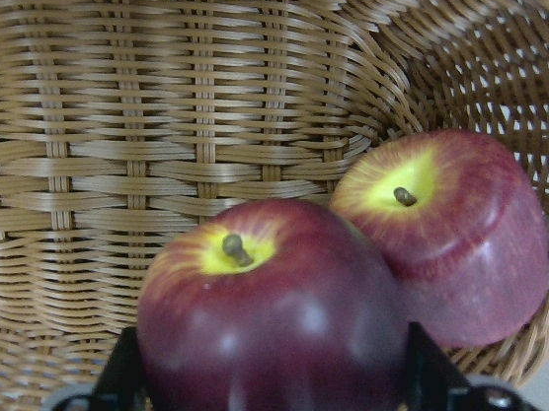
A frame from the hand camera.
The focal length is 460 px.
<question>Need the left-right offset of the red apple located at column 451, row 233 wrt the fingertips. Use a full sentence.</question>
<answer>The left-right offset of the red apple located at column 451, row 233 with respect to the end effector is 6.1 cm right.</answer>
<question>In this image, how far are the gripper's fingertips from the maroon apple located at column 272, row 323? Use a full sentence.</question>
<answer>Measured at the fingertips, my distance to the maroon apple located at column 272, row 323 is 5.4 cm.</answer>
